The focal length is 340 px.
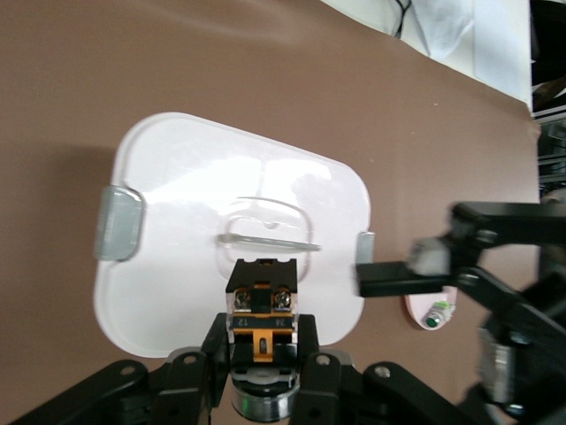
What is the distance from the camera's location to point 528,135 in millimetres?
1160

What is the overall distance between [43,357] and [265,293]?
0.399 m

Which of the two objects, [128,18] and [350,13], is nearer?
[128,18]

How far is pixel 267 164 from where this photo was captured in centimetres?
38.6

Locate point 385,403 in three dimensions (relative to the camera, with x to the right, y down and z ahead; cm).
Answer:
(3.0, 5.6, 10.1)

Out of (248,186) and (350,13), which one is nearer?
(248,186)

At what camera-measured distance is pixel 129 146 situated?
1.008ft

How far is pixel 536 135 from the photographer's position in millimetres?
1199

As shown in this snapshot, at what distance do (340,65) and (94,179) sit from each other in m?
0.495

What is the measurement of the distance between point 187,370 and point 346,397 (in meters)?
0.052

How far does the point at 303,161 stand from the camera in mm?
415

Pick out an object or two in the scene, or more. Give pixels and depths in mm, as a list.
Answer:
- orange switch (262,300): 126 mm
- box (177,203): 327 mm

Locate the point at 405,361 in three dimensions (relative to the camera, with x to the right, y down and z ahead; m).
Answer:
(0.264, 0.320, 0.751)

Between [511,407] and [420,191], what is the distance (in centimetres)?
66.6

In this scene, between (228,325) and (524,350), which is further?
(524,350)

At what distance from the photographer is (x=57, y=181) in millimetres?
403

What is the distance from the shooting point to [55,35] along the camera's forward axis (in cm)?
40.7

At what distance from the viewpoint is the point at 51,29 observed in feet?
1.330
